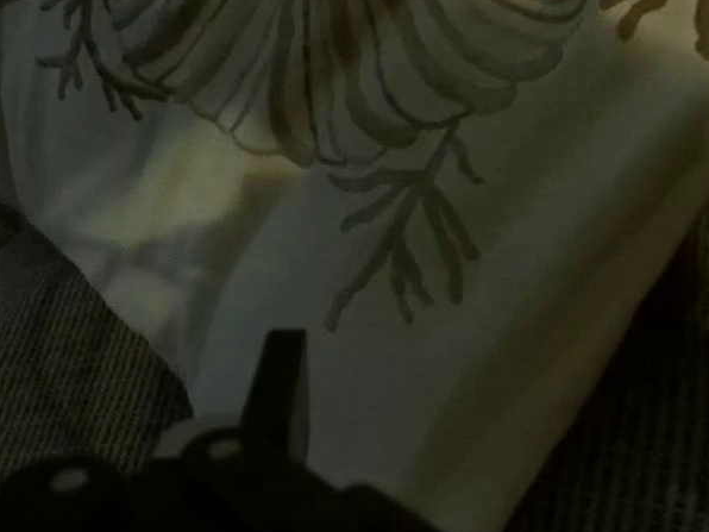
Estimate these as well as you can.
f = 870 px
The surface at (75, 81) lies at roughly 30.9 cm from the camera.
The depth of the surface at (411, 521) is 9.4 cm.
From the lens, the surface at (430, 402) is about 24.9 cm away.
The segment joining the surface at (660, 208) and the surface at (157, 414) has a length of 21.0 cm.
Between the surface at (430, 402) and the surface at (534, 298), the distance is 4.2 cm.
The camera is separated from the surface at (660, 208) by 24.5 cm.
